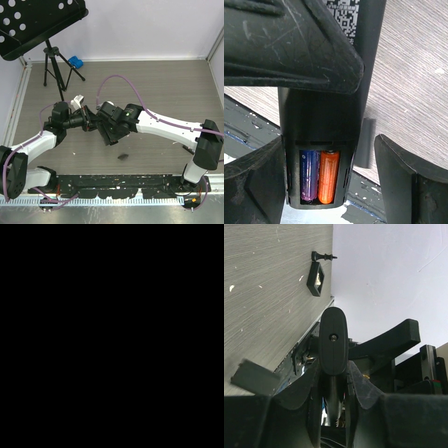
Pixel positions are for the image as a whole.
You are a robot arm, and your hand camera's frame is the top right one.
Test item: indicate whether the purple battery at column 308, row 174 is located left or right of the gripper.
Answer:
left
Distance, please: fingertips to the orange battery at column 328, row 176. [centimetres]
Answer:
about 4.6 centimetres
